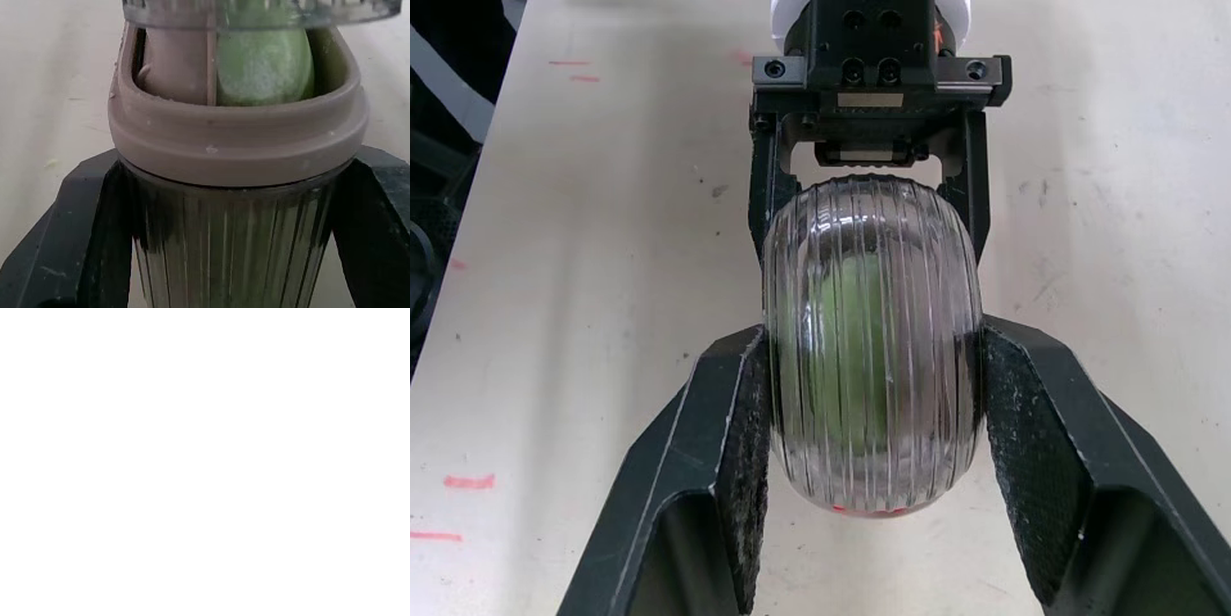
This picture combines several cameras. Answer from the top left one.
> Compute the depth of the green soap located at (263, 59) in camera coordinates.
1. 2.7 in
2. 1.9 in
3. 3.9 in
1
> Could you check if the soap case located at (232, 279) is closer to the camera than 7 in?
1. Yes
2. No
1
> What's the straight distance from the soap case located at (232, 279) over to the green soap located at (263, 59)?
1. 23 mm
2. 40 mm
2
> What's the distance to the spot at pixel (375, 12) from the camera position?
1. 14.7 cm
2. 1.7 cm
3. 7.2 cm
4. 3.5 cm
3
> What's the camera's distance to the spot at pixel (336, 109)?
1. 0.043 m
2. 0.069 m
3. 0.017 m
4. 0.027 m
2
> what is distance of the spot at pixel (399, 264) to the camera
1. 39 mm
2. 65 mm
2
